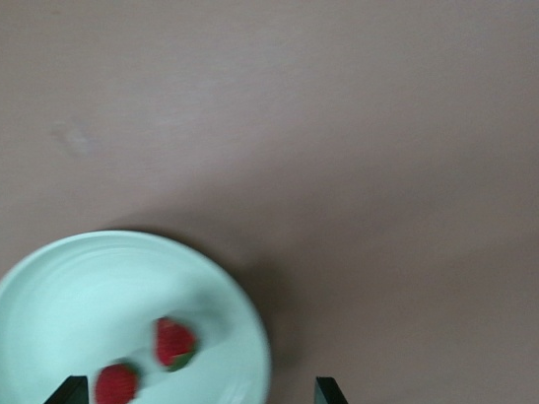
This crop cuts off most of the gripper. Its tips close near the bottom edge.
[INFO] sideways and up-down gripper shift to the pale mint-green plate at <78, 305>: 9.6 centimetres left and 0.6 centimetres up
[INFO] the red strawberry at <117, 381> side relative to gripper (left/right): left
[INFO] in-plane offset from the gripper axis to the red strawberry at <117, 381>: 6.5 centimetres left and 4.3 centimetres down
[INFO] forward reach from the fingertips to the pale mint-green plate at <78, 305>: 10.9 centimetres
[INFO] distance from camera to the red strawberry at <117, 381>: 26.1 centimetres
